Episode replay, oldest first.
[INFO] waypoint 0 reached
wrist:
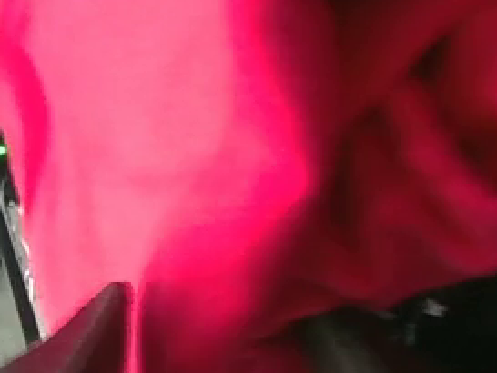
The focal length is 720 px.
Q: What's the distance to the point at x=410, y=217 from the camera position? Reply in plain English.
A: Roughly 9.6 cm.
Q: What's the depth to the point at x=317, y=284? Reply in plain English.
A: Approximately 10.7 cm.
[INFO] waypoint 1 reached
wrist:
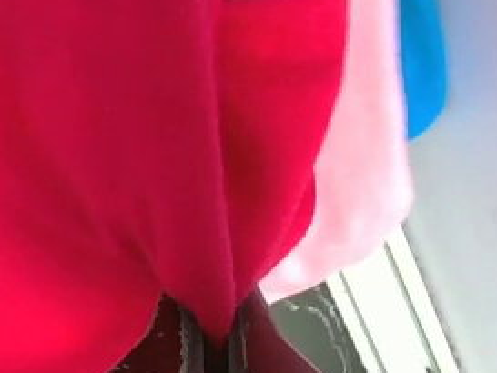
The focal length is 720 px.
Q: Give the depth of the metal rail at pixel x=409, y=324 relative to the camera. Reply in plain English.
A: The metal rail at pixel x=409, y=324 sits about 33.1 cm away.
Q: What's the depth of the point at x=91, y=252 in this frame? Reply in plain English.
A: Roughly 14.5 cm from the viewpoint.
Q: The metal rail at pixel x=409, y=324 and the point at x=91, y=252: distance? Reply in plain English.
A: Estimated: 22.0 cm.
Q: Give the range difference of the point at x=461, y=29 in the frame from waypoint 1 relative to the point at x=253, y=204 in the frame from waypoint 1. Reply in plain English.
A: It's 11.3 cm deeper.
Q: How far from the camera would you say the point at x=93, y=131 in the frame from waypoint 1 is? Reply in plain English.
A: It's 13.5 cm away.
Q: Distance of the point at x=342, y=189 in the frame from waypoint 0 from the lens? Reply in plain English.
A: About 10.0 cm.
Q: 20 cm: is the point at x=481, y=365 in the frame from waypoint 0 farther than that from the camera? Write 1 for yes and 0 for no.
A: 0
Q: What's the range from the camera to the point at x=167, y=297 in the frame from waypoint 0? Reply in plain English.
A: It's about 12.5 cm away.
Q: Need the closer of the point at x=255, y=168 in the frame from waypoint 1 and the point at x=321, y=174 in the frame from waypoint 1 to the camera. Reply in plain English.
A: the point at x=255, y=168 in the frame from waypoint 1
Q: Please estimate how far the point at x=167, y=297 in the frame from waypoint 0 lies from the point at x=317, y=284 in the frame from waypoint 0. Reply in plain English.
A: It's about 3.1 cm.
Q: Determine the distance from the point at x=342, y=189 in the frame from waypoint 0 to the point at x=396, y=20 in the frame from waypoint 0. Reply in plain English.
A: Somewhere around 2.4 cm.
